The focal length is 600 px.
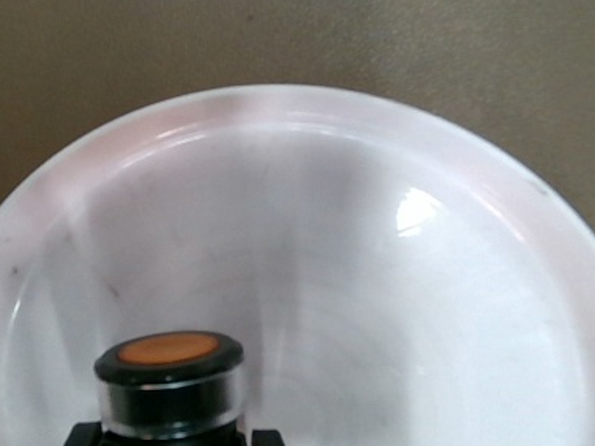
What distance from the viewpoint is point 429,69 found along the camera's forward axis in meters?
0.152

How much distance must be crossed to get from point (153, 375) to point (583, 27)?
12.8cm

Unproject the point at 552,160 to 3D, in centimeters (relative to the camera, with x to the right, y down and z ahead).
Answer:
(6.2, -1.5, 15.7)

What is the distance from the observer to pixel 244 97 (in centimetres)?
13.8

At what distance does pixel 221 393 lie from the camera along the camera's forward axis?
13.4 centimetres

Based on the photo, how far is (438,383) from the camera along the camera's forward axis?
0.163 m

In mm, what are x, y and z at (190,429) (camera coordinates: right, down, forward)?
(-24, 46, 130)

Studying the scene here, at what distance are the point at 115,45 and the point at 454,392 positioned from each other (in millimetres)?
126

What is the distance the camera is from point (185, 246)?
0.512ft

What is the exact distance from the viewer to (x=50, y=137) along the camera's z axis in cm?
15.5

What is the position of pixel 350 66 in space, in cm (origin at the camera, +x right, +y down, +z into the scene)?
(1.3, -3.9, 15.2)

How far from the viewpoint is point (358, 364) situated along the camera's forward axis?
0.163 metres

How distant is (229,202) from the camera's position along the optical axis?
153 mm

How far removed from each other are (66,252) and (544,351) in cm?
12.6

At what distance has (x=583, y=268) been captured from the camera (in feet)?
0.484

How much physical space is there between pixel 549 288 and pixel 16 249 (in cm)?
13.4

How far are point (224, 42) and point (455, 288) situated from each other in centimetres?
8.5
